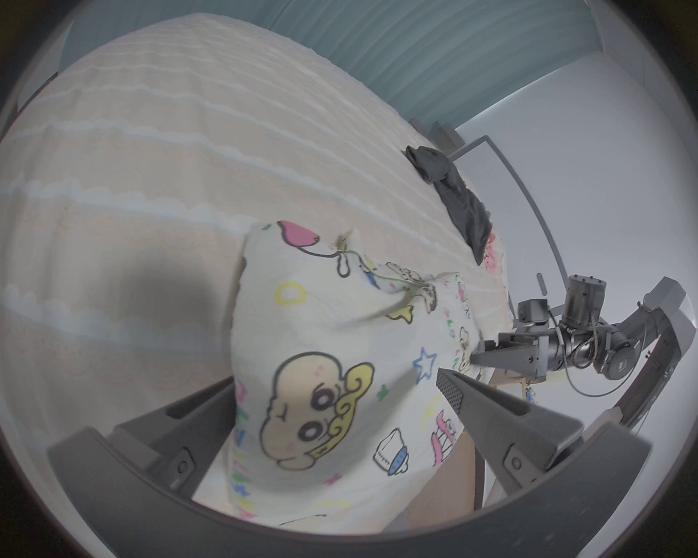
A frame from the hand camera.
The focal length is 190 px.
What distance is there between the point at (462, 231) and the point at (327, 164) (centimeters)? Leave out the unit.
56.8
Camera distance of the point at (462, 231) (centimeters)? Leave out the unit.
58.8
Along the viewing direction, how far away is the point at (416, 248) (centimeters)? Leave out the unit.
29.6
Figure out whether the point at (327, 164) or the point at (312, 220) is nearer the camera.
point at (312, 220)
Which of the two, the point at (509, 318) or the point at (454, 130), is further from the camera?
point at (454, 130)
